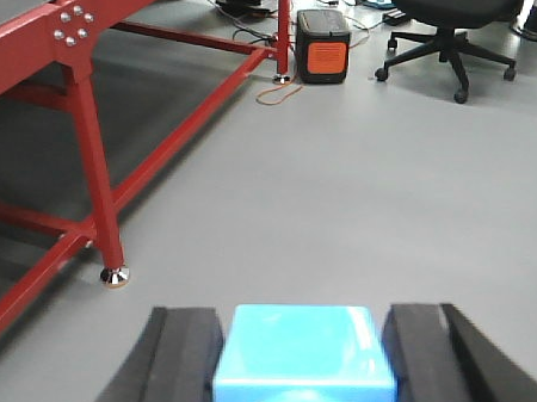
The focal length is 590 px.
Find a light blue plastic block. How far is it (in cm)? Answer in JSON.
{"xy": [304, 387], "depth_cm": 9.0}
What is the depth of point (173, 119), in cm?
234.4
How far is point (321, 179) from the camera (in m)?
2.057
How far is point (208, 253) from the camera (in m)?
1.741
